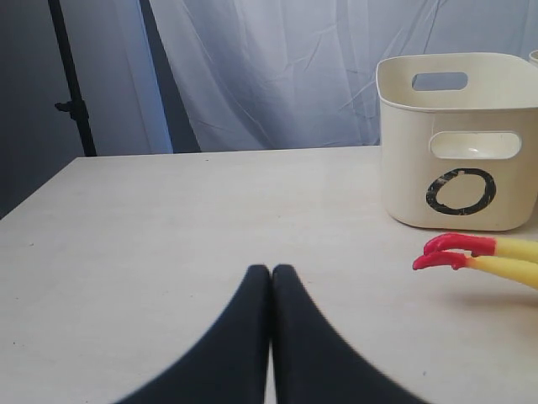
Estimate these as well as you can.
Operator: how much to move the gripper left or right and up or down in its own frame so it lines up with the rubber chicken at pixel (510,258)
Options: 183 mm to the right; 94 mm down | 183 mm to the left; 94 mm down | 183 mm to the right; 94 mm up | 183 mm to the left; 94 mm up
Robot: 183 mm to the right; 94 mm down
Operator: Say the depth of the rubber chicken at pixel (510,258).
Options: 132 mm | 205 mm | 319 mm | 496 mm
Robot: 319 mm
